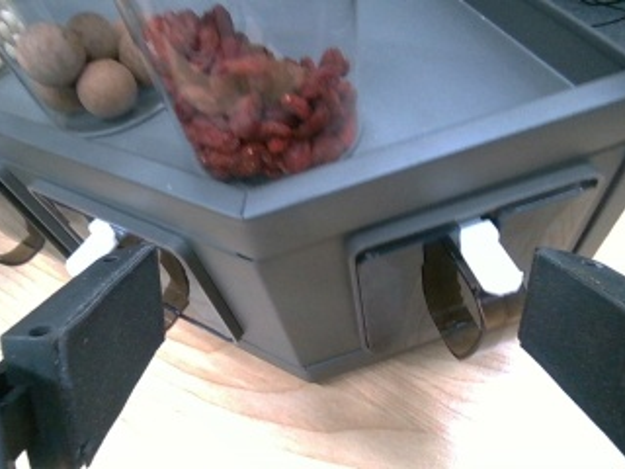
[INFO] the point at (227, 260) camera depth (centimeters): 13.4
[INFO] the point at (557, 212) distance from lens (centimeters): 13.9
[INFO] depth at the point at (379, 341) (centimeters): 17.7
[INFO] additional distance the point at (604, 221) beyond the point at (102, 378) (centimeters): 9.3
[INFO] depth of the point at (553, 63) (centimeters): 15.7
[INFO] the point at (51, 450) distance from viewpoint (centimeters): 6.2
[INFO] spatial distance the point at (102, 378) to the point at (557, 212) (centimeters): 13.7
